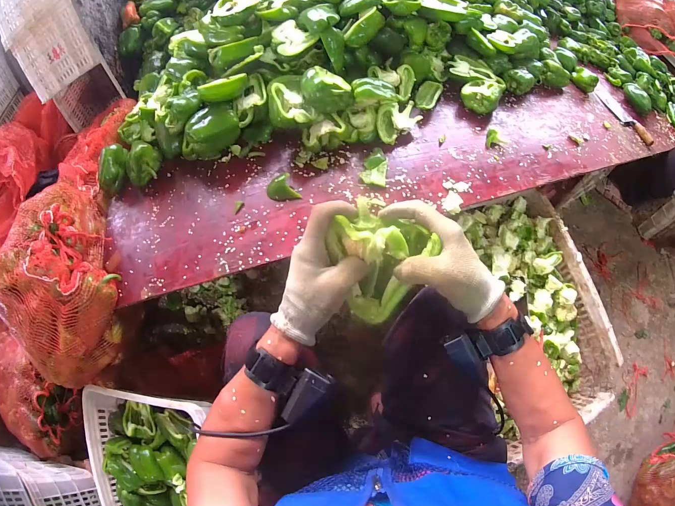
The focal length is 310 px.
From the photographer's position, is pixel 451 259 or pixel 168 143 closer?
pixel 451 259

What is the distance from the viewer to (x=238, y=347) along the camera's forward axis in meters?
0.361

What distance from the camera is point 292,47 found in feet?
1.618

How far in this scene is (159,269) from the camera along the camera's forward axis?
48.8 cm

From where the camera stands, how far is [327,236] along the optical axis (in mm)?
317

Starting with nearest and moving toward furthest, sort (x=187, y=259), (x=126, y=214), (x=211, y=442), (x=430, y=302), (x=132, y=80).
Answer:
(x=211, y=442), (x=430, y=302), (x=187, y=259), (x=126, y=214), (x=132, y=80)

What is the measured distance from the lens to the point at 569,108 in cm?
58.5

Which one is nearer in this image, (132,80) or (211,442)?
(211,442)

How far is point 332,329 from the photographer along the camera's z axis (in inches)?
31.55

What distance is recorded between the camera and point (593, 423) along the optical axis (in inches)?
22.06

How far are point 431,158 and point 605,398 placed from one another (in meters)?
0.608

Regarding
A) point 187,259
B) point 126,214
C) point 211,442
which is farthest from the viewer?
point 126,214

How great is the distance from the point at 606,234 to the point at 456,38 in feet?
2.800

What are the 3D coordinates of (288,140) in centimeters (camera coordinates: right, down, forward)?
(-10.1, -21.7, 57.1)

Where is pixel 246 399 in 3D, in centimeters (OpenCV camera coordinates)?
(-10.1, 15.4, 29.3)

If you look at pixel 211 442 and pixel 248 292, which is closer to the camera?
pixel 211 442

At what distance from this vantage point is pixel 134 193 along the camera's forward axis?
562 mm

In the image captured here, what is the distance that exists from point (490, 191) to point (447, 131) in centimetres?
15.5

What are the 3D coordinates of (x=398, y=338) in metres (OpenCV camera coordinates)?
(0.082, 0.118, 0.407)

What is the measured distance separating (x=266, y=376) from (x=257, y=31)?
0.634 metres

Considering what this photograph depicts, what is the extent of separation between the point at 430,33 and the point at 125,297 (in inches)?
33.26

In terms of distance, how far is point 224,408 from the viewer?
0.958 feet

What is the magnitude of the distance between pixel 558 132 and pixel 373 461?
75.9 centimetres
